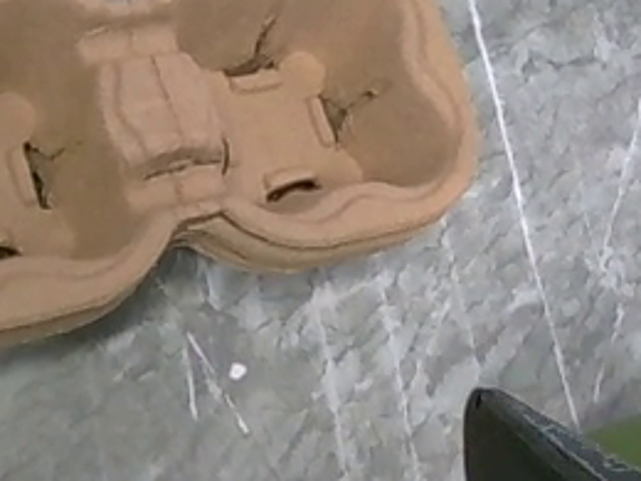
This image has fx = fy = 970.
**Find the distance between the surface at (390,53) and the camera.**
33.2 cm

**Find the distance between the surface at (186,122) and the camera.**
27.9 cm

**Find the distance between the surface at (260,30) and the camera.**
32.9 cm

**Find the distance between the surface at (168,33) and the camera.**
29.7 cm

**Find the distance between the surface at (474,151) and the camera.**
32.3 cm

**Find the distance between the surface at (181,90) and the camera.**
28.2 cm

